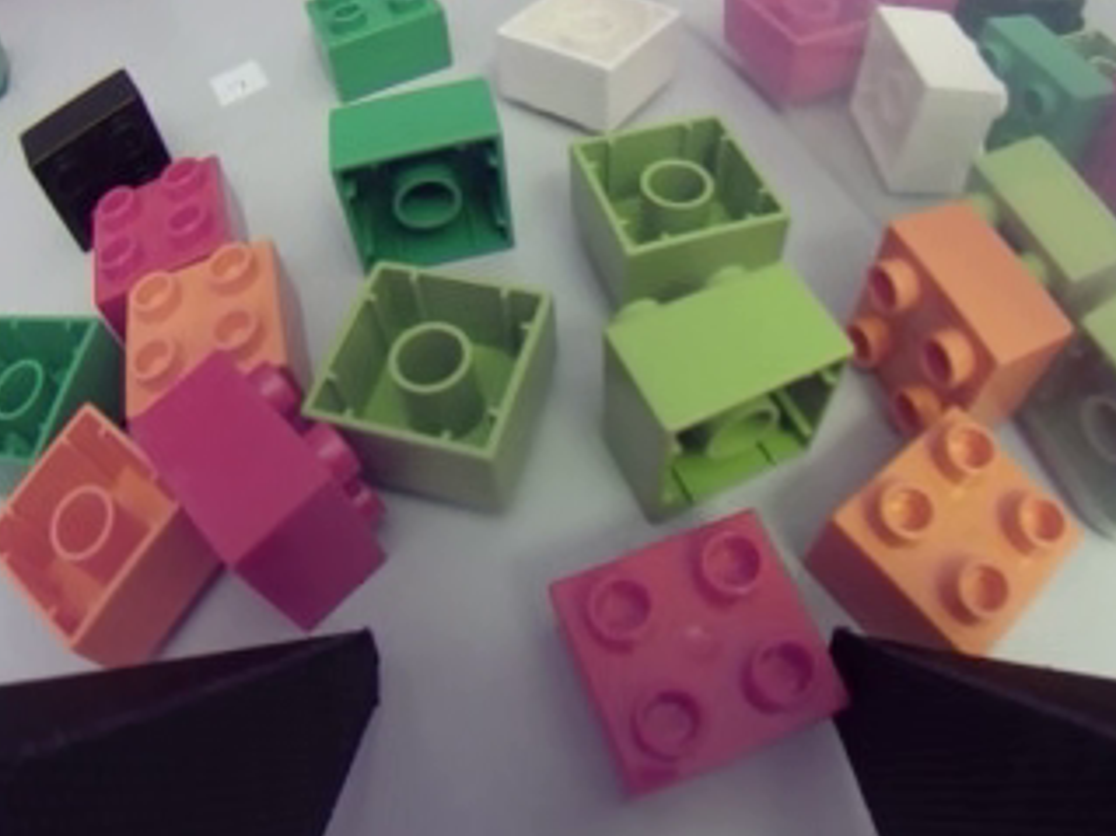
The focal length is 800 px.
1. Please check if the magenta brick at (697, 648)'s width goes beyond 20 mm.
[A] Yes [B] No
[A] Yes
